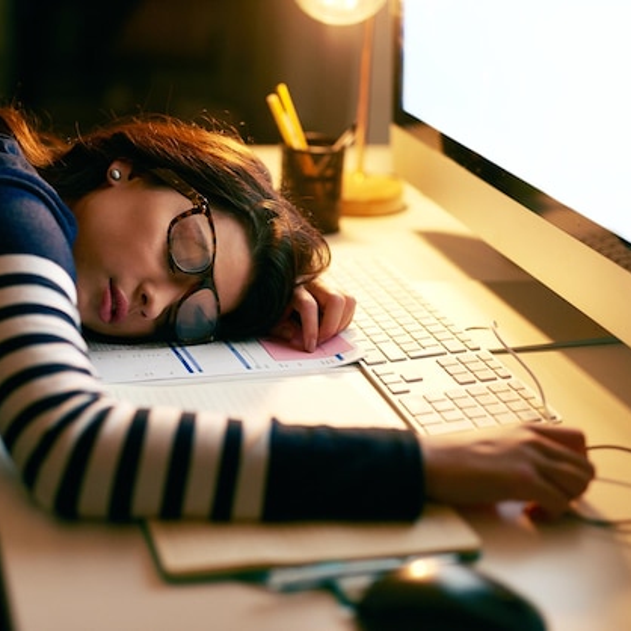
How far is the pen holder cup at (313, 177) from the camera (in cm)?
142.6
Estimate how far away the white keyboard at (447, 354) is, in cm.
102.9
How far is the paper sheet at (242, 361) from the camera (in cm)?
104.0
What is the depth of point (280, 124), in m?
1.47
